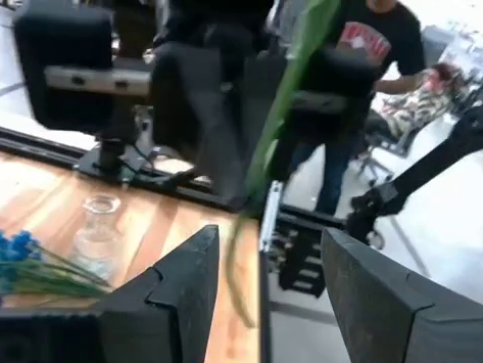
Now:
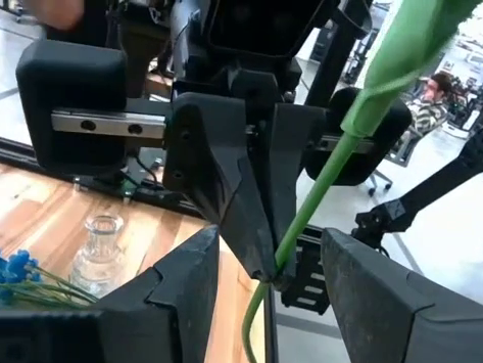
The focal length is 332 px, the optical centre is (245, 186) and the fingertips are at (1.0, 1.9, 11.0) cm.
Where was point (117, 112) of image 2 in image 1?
[105, 69]
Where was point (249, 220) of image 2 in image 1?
[224, 155]
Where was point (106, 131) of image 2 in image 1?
[95, 86]
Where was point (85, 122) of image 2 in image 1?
[75, 77]
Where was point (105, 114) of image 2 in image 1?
[93, 69]
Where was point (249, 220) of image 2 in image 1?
[224, 155]
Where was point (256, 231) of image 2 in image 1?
[230, 164]
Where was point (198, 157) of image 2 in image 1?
[179, 109]
